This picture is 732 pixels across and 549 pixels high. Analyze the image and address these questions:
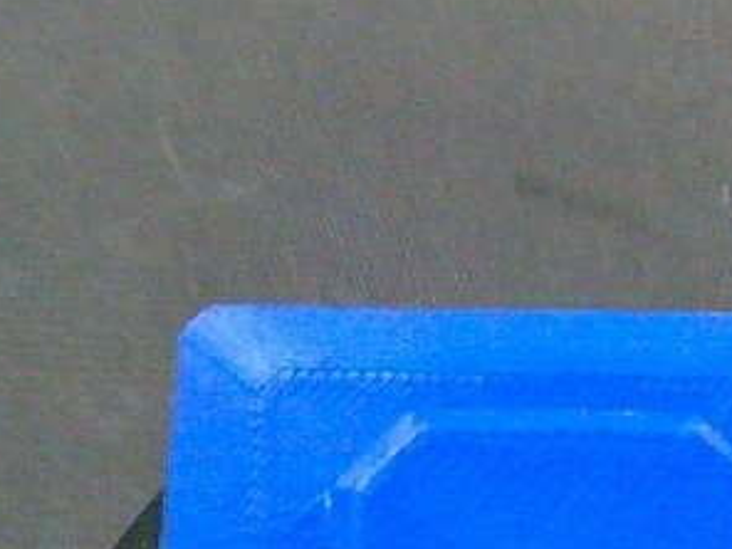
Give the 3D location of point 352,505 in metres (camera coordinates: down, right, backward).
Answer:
(0.014, -0.001, -0.061)

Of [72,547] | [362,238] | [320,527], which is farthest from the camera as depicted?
[362,238]

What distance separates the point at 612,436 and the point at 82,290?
0.577 feet

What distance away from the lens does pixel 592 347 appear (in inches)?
2.65

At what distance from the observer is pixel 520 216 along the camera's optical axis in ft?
0.768

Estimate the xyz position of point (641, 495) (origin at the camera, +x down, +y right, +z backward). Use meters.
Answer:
(0.014, 0.018, -0.064)

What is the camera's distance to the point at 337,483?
0.062 m

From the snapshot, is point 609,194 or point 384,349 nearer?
point 384,349

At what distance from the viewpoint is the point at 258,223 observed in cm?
23.3

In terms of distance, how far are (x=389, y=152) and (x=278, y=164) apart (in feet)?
0.089

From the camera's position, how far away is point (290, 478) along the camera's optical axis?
0.208ft

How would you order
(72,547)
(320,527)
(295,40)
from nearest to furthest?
(320,527), (72,547), (295,40)

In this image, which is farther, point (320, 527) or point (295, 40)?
point (295, 40)

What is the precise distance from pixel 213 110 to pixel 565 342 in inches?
7.77

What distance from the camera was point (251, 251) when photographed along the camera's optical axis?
0.750ft

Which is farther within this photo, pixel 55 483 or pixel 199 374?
pixel 55 483

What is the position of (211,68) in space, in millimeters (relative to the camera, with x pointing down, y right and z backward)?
(-54, -40, -261)

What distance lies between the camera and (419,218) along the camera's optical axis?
0.233 m

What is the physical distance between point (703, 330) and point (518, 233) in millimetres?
164

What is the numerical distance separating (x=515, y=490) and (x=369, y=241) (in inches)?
6.63

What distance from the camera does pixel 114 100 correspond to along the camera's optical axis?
25.5 centimetres

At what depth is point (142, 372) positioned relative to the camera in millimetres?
211

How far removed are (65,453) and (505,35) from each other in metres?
0.156
